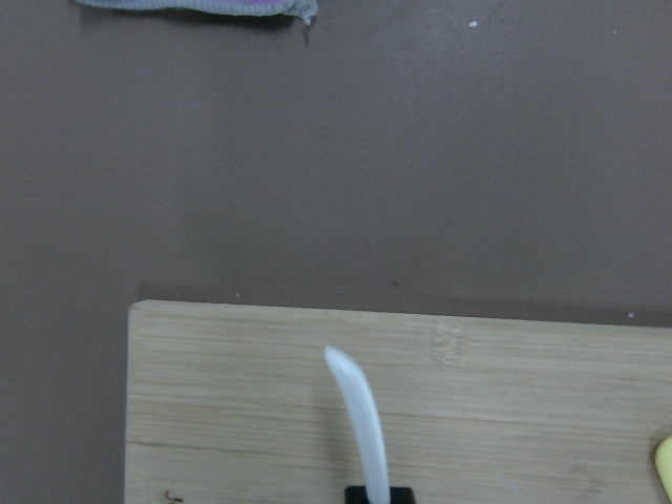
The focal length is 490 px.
How much is the distance from the spot at <3, 391> to the spot at <445, 212>, in centimetres? Roughly is fine. Number only.
24
Tell me the distance from the viewpoint to the spot at <433, 454>. Answer in centimetres. Roughly is fine. Number only.
21
How far is the spot at <301, 110> from where the picture was taken, in centimetres? Roughly is fine. Number only.
23
If I'm looking through this camera, how far away is the spot at <552, 272>, in centimetres? Roughly is fine. Number only.
22
